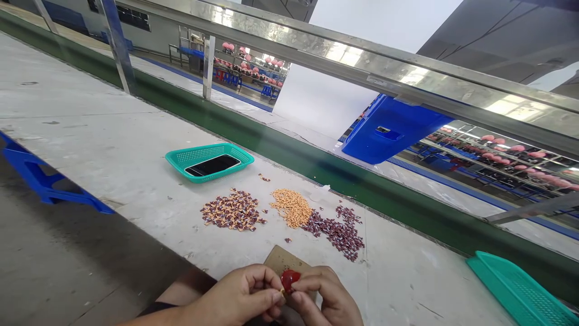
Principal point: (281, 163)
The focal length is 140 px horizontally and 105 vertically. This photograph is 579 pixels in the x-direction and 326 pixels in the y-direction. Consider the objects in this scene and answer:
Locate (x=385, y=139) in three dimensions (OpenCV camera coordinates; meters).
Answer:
(0.659, -0.200, 0.911)

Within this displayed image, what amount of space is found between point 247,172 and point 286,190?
0.502 feet

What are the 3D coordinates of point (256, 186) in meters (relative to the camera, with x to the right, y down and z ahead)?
(-0.078, 0.098, 0.446)

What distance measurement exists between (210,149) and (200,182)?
152 mm

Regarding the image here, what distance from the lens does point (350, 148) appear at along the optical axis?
98.8 cm

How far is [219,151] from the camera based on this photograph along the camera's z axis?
1.629 feet

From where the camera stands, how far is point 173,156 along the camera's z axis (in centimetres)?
39.4

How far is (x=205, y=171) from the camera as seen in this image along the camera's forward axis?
84.2 centimetres

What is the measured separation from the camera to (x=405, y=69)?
0.310 meters

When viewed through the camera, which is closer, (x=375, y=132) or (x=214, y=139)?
(x=214, y=139)

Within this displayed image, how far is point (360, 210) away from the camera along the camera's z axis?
511mm

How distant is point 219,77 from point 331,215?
6.371 meters

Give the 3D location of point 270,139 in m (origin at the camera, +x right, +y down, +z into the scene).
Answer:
(-0.061, -0.172, 0.796)

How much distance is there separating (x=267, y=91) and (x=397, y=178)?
216.91 inches

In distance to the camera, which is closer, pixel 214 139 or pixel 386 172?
pixel 214 139

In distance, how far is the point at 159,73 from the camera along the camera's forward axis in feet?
3.933

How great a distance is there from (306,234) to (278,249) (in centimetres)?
8.6

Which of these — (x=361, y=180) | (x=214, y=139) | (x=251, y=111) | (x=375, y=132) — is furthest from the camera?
(x=251, y=111)

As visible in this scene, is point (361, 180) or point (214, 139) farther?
point (361, 180)

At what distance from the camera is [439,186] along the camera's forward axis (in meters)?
1.071

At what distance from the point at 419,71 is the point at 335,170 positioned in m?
0.516

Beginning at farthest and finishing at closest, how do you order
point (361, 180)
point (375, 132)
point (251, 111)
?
point (251, 111)
point (375, 132)
point (361, 180)

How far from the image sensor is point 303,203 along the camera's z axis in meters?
0.433
